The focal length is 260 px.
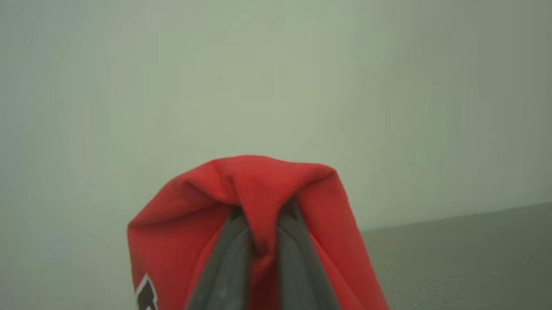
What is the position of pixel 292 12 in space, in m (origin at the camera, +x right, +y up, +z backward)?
(0.035, 0.293, -0.555)

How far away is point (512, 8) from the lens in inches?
24.23

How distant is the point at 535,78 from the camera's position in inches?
26.76

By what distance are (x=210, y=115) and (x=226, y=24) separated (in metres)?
0.185

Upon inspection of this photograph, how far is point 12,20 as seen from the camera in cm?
47.0

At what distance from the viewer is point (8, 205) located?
534 mm

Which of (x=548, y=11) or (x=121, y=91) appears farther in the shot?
(x=548, y=11)

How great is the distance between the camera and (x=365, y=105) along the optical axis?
623 millimetres

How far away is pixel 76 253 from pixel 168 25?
54.7cm

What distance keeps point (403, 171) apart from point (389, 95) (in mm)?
204

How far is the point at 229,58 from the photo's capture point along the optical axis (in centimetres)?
55.6

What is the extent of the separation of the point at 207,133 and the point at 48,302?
22.43 inches

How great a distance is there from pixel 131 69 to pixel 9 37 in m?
0.225

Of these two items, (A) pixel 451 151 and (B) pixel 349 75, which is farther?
(A) pixel 451 151

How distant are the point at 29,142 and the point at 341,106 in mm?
674

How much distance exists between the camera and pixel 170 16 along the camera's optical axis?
51.8 cm

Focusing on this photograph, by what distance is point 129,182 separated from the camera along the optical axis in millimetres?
574

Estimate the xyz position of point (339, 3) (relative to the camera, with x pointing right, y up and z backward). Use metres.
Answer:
(0.133, 0.318, -0.567)

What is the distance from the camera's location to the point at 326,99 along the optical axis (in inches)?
23.89

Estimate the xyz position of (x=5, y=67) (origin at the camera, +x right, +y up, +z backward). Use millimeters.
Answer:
(-521, 169, -485)
